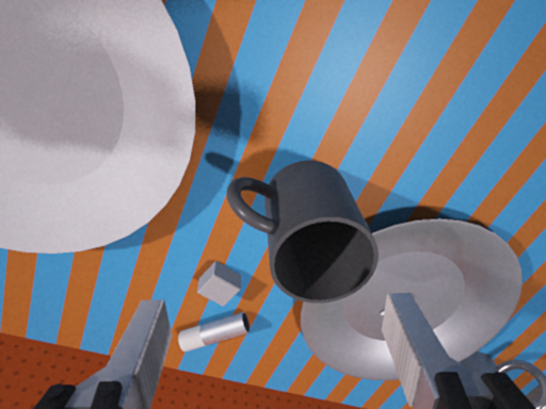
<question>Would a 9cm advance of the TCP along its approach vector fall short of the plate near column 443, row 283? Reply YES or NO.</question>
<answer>YES</answer>
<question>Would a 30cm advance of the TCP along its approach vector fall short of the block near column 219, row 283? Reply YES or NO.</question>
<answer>NO</answer>
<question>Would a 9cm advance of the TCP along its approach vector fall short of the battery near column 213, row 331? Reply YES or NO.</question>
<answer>YES</answer>
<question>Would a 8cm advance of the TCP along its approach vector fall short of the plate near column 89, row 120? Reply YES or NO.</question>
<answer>YES</answer>
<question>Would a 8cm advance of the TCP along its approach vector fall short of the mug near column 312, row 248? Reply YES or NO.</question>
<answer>YES</answer>
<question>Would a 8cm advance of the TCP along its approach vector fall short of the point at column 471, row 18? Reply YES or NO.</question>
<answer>YES</answer>
